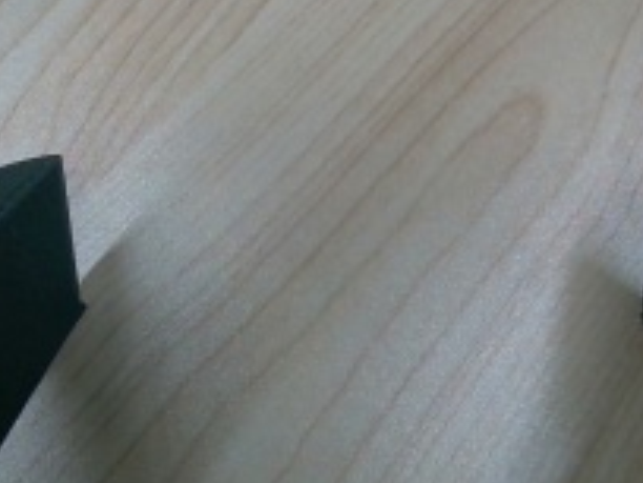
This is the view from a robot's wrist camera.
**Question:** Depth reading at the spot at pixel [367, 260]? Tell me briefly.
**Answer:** It's about 103 mm away.

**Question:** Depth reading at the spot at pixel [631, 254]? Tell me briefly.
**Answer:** It's about 104 mm away.

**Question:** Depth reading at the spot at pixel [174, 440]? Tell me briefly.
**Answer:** It's about 94 mm away.

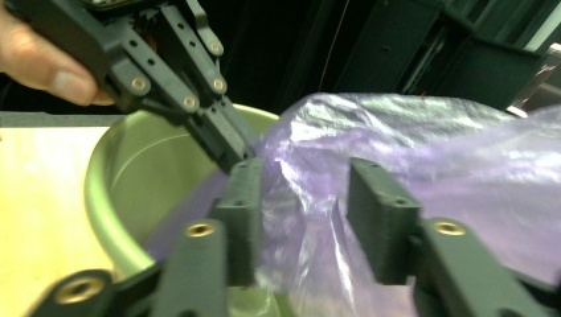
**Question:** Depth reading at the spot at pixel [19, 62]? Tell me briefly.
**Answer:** It's about 110 mm away.

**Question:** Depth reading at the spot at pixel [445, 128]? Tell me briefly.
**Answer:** It's about 116 mm away.

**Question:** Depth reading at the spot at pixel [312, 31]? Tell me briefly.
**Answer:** It's about 1394 mm away.

